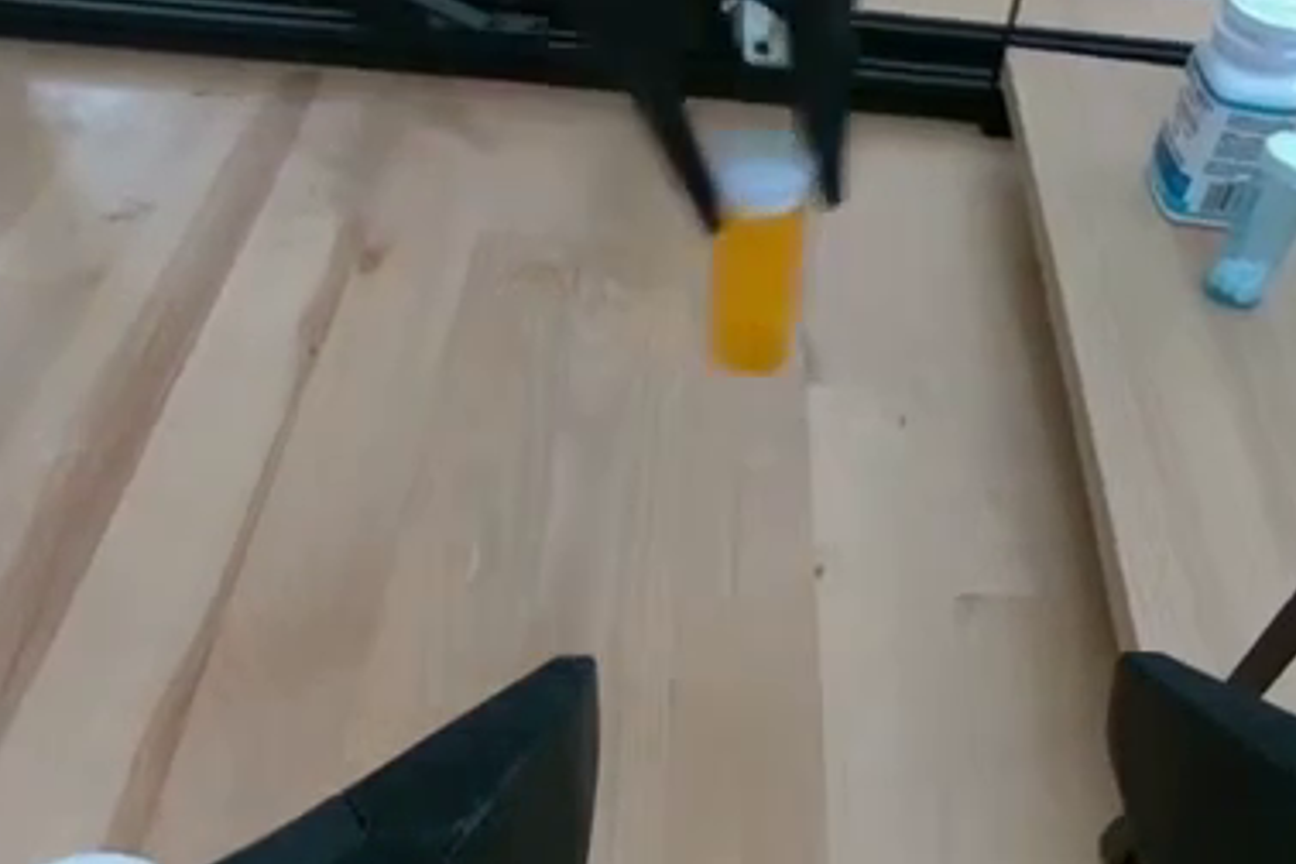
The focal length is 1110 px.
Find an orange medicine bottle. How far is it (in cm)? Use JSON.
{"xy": [759, 162], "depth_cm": 26.3}
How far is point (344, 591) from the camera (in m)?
0.354
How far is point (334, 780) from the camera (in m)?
0.312
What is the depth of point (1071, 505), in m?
0.409
